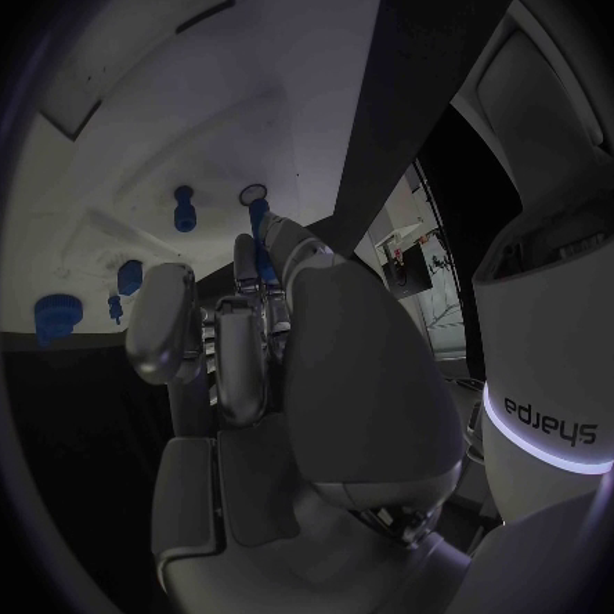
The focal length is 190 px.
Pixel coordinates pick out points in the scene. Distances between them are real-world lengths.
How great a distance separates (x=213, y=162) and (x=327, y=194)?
12.5 cm

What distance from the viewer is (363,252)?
1.436m

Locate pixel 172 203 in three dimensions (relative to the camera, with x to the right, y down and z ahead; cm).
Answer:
(-8.7, -5.2, 9.6)

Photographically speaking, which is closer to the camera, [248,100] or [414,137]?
[248,100]

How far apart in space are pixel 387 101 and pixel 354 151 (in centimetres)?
4.6

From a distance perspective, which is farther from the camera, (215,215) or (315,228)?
(315,228)

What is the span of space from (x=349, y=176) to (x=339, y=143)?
53 millimetres

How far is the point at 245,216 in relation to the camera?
15.0cm

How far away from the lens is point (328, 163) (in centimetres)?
13.7

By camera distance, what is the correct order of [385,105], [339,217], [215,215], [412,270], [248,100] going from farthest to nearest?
1. [412,270]
2. [339,217]
3. [215,215]
4. [385,105]
5. [248,100]

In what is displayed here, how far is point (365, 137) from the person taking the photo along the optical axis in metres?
0.122

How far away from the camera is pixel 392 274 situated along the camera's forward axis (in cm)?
174.9

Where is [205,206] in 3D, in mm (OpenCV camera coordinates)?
(-73, -57, 115)

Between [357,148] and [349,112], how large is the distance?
0.135 ft

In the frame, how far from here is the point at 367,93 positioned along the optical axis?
0.082 m

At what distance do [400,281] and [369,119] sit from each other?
5.943ft

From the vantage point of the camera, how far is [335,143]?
117 mm

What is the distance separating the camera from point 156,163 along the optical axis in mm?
67

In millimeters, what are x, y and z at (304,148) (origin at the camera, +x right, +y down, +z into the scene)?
(-2, -87, 111)

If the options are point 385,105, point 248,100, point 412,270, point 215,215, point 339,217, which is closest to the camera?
point 248,100

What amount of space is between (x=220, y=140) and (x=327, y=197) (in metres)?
0.133

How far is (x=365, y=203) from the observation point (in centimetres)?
24.8

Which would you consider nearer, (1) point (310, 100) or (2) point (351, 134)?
(1) point (310, 100)
